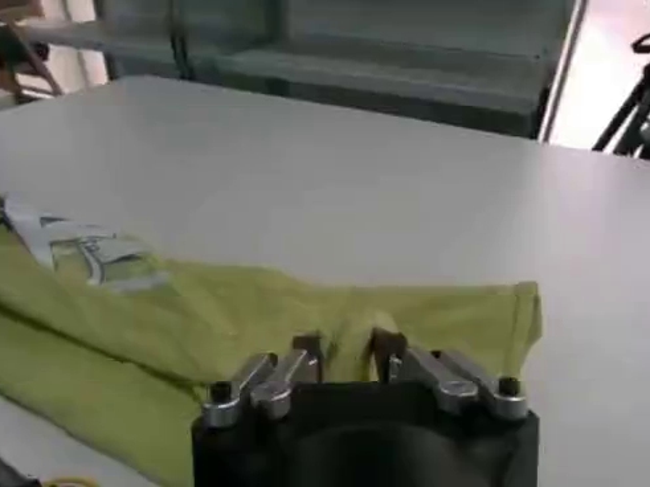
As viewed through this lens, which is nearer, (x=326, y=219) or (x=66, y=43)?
(x=326, y=219)

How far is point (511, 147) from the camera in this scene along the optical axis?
54.8 centimetres

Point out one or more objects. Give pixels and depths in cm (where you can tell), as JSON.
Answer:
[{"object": "T-shirt", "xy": [85, 319], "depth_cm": 29.3}, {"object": "fabric", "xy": [347, 348]}]

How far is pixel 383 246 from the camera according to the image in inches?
14.81

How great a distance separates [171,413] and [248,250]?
6.26 inches

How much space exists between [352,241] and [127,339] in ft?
0.63

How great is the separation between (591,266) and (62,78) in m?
3.17

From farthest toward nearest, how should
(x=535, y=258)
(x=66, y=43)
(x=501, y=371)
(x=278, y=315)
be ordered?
(x=66, y=43)
(x=535, y=258)
(x=278, y=315)
(x=501, y=371)

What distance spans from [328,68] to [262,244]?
925 millimetres

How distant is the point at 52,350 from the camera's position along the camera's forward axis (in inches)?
11.20

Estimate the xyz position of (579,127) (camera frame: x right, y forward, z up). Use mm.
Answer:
(749, 1265, 341)

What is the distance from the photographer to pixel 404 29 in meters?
1.34

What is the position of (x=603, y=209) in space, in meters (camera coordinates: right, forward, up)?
(0.273, 0.419, 0.033)

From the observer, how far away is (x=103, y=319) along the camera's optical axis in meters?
0.29

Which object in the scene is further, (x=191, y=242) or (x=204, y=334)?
(x=191, y=242)

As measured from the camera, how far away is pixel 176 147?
56.9 centimetres

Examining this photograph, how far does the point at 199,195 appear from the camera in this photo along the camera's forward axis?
45.9cm

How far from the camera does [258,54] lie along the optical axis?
1339 mm
